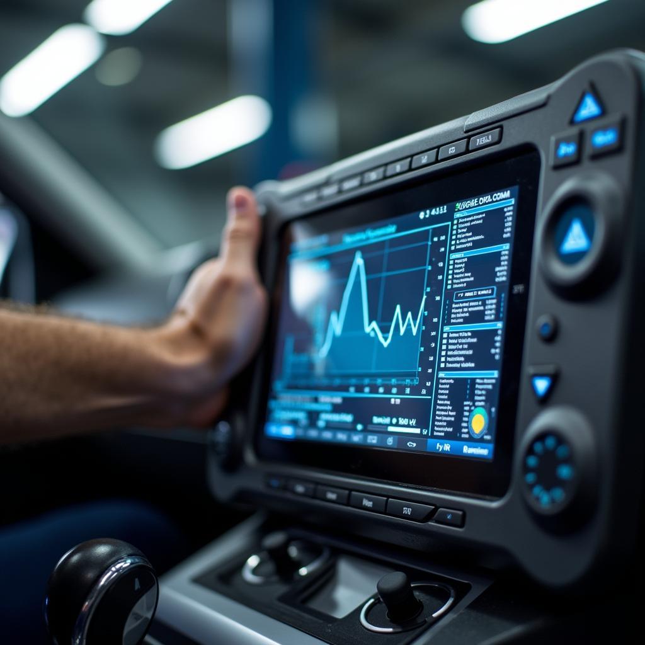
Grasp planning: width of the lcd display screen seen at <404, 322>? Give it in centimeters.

20.7

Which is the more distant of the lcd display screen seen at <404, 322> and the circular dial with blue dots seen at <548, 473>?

lcd display screen

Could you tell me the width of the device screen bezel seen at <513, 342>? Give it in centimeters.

18.8

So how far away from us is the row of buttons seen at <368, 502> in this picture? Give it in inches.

23.3

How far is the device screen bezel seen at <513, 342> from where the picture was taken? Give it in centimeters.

53.9

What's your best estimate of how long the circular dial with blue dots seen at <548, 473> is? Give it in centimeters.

4.0

